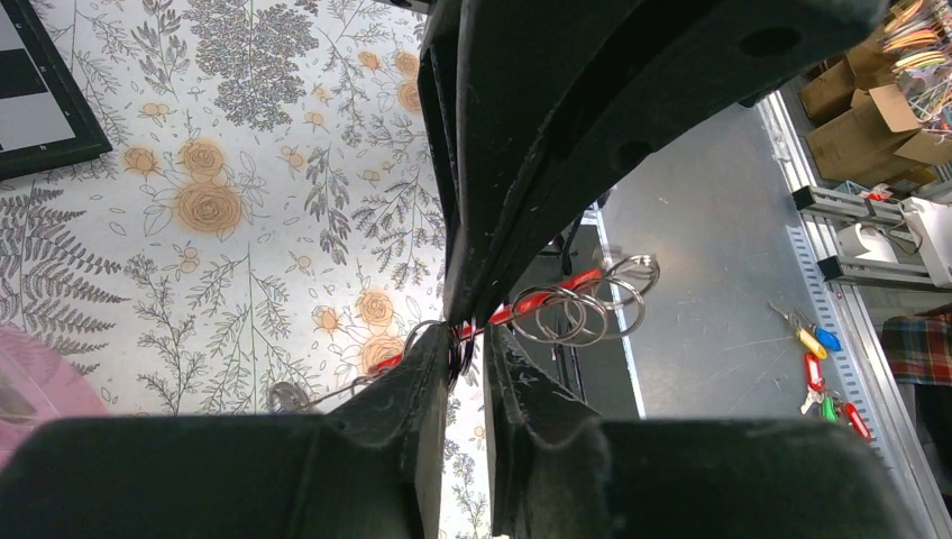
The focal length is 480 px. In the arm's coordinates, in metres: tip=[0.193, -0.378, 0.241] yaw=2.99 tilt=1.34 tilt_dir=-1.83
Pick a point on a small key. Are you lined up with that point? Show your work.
Small key: pixel (286, 395)
Going straight down, the gripper lands at: (343, 429)
Gap right in the image ~ -0.041 m
Gap up in the image ~ 0.020 m
Image right, in the arm's axes = (cos(yaw), sin(yaw)) = (cos(2.99), sin(2.99)) = (-0.989, 0.151)
Image up, in the arm's axes = (-sin(yaw), cos(yaw)) = (-0.151, -0.989)
Move = gap right * image right + gap up * image up = -0.041 * (-0.989, 0.151) + 0.020 * (-0.151, -0.989) = (0.038, -0.026) m
New position = tip + move = (0.193, -0.378) + (0.038, -0.026) = (0.231, -0.404) m
Length of the move = sqrt(0.038**2 + (-0.026)**2) = 0.046 m
Lined up (within 0.02 m)? 0.046 >= 0.02, so no
